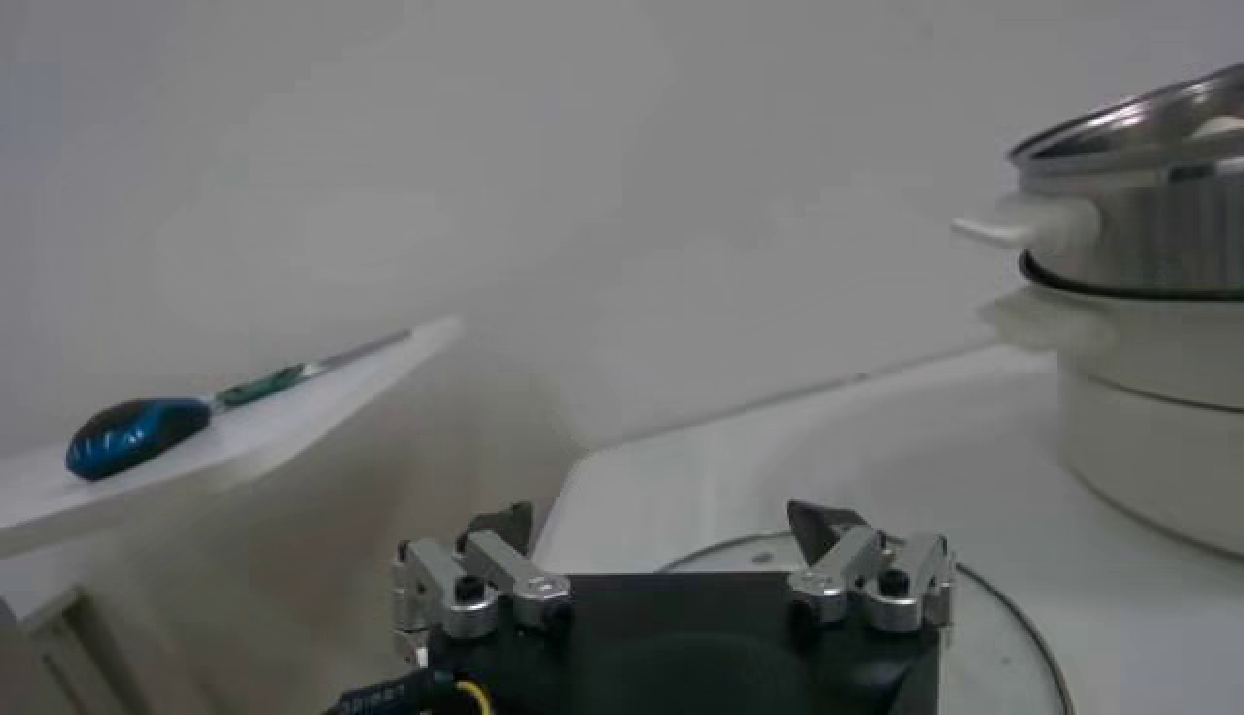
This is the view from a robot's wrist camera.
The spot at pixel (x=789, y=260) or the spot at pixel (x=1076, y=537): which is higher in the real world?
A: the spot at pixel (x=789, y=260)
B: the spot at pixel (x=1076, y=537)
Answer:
A
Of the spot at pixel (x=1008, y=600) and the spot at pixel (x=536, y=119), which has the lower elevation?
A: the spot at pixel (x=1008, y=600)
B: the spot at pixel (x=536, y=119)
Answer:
A
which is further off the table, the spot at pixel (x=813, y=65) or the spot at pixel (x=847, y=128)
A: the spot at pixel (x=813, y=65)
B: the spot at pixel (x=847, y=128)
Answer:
A
